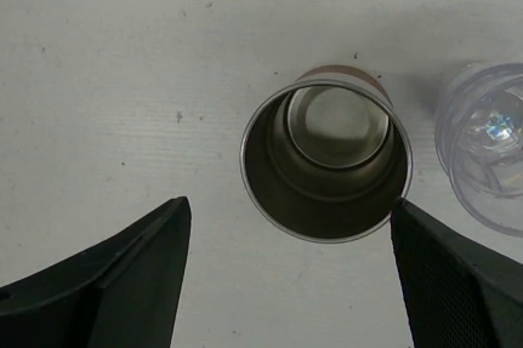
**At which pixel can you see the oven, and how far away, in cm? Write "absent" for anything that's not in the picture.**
absent

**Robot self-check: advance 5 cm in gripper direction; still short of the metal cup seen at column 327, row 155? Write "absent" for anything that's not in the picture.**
yep

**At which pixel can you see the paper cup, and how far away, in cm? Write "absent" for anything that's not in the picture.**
absent

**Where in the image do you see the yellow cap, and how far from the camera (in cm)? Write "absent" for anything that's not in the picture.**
absent

